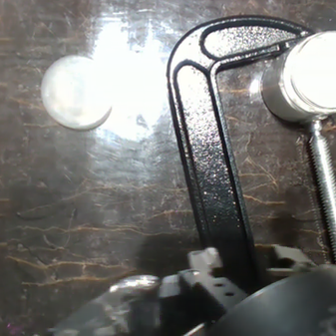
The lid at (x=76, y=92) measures 6 cm across.
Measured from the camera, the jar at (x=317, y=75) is 35 cm away.
